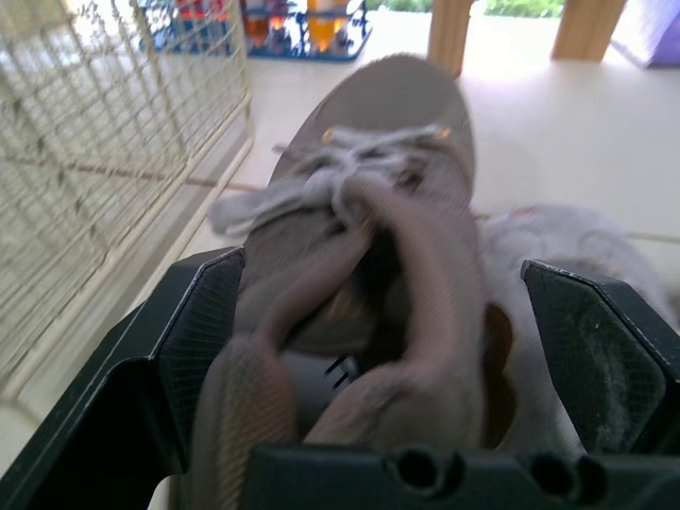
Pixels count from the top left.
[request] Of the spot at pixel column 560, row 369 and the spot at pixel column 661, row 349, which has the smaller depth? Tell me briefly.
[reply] The spot at pixel column 661, row 349 is closest.
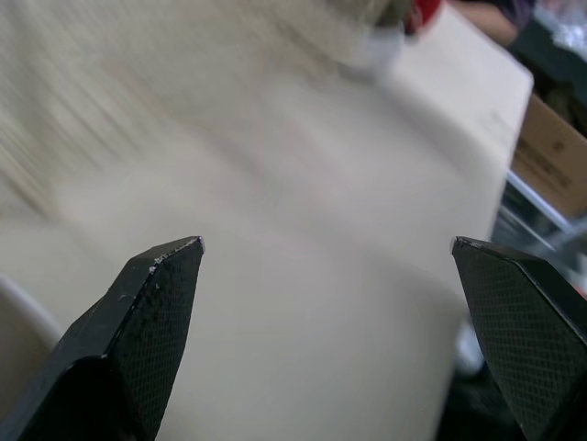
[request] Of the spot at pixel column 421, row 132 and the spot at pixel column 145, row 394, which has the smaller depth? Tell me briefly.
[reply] The spot at pixel column 145, row 394 is closest.
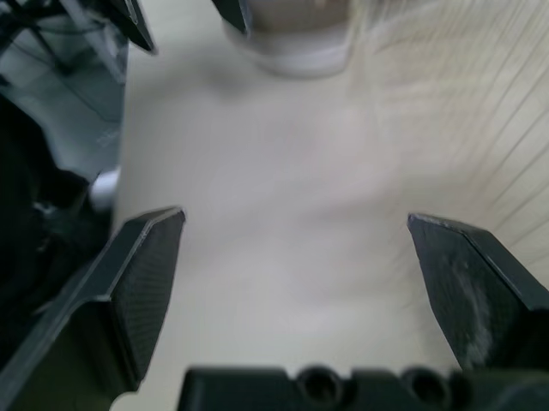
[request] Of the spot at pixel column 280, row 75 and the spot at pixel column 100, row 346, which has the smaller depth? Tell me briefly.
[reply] The spot at pixel column 100, row 346 is closest.
